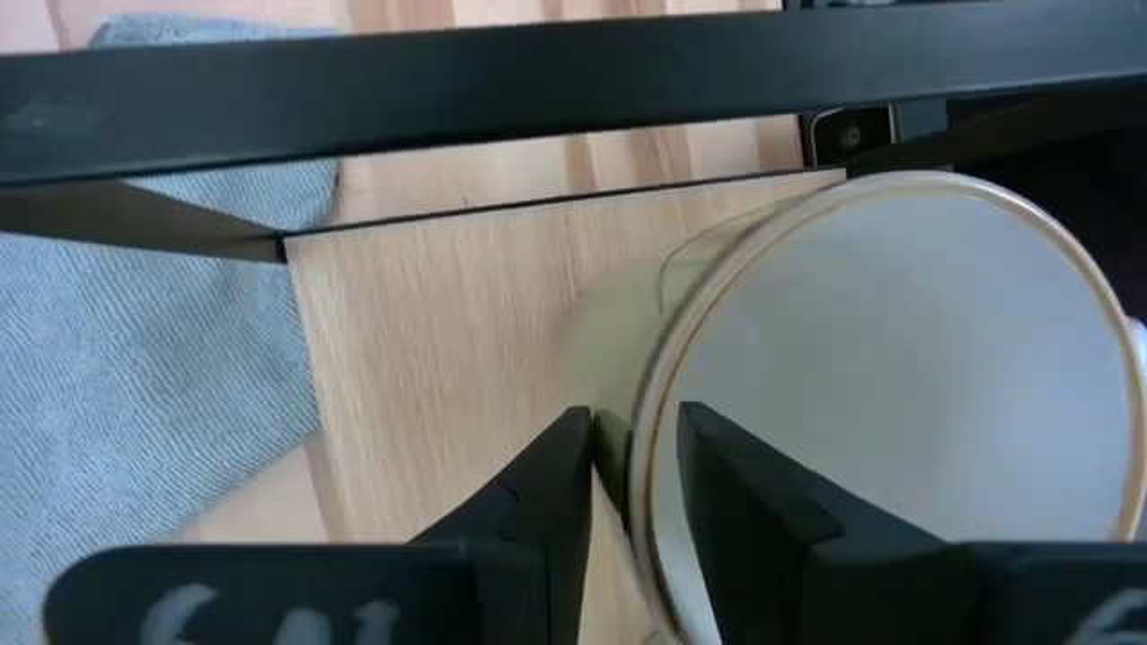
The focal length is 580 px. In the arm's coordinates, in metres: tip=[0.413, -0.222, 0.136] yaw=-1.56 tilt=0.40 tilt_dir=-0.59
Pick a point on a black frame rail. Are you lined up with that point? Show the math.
Black frame rail: at (113, 113)
Where the gripper would land: (633, 429)
Offset right in the picture ≈ -0.063 m
Offset up in the picture ≈ 0.040 m
Picture right, in the arm's axes = (cos(yaw), sin(yaw)) = (cos(-1.56), sin(-1.56)) = (0.011, -1.000)
Picture up, in the arm's axes = (-sin(yaw), cos(yaw)) = (1.000, 0.011)
Move = offset right * picture right + offset up * picture up = -0.063 * (0.011, -1.000) + 0.040 * (1.000, 0.011) = (0.039, 0.063) m
Target = tip + move = (0.413, -0.222) + (0.039, 0.063) = (0.452, -0.159) m
Distance to move = sqrt(0.039^2 + 0.063^2) = 0.074 m
Lined up (within 0.02 m)? 0.074 >= 0.02, so no
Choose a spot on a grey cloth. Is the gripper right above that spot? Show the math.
Grey cloth: at (156, 393)
Where the gripper would land: (633, 429)
Offset right in the picture ≈ -0.130 m
Offset up in the picture ≈ -0.004 m
Picture right, in the arm's axes = (cos(yaw), sin(yaw)) = (cos(-1.56), sin(-1.56)) = (0.011, -1.000)
Picture up, in the arm's axes = (-sin(yaw), cos(yaw)) = (1.000, 0.011)
Move = offset right * picture right + offset up * picture up = -0.130 * (0.011, -1.000) + (-0.004) * (1.000, 0.011) = (-0.005, 0.130) m
Target = tip + move = (0.413, -0.222) + (-0.005, 0.130) = (0.408, -0.092) m
Distance to move = sqrt((-0.005)^2 + 0.130^2) = 0.130 m
Lined up (within 0.02 m)? 0.130 >= 0.02, so no
